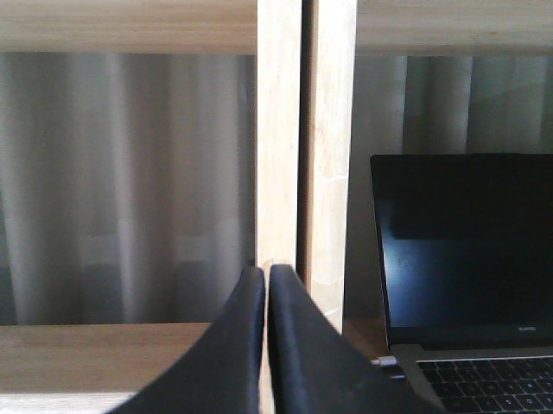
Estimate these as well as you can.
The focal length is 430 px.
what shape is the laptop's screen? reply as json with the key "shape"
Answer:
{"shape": "rectangular"}
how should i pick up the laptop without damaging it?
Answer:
hold it by the base, not the screen
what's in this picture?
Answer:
an open laptop with a dark screen sits on the right by some light wooden shelving, with grey curtain-like fabric behind and dark gripper fingers at the bottom.
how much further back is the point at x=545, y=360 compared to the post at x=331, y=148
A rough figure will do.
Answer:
195mm
